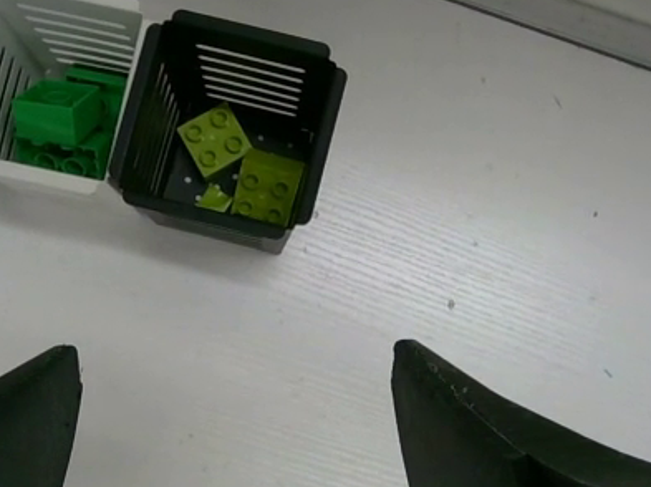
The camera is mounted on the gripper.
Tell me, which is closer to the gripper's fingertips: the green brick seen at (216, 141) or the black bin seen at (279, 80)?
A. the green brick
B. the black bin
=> B. the black bin
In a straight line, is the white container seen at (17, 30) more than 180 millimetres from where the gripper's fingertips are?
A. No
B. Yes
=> B. Yes
